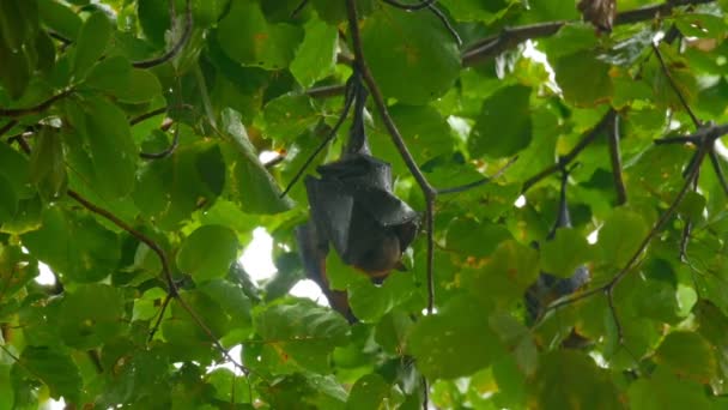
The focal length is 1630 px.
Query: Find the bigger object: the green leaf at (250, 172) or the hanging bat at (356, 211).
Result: hanging bat
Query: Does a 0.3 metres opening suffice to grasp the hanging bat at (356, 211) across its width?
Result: Yes.
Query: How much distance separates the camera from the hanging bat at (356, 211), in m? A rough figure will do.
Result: 2.0
